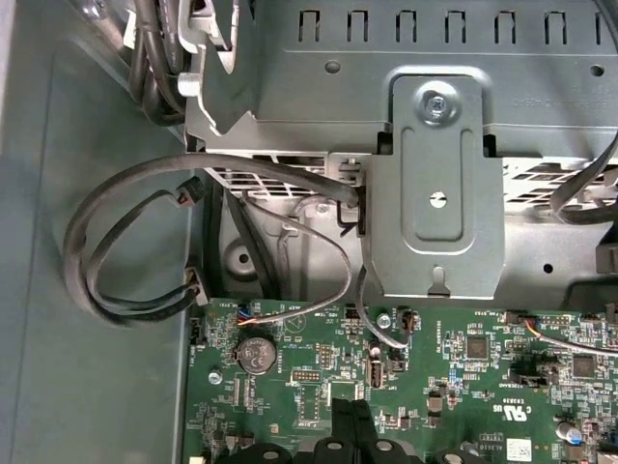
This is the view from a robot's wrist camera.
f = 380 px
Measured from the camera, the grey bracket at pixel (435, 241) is 5 inches away.
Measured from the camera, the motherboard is 8 inches away.
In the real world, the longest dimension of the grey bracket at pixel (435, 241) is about 3 inches.
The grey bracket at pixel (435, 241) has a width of 2 inches.
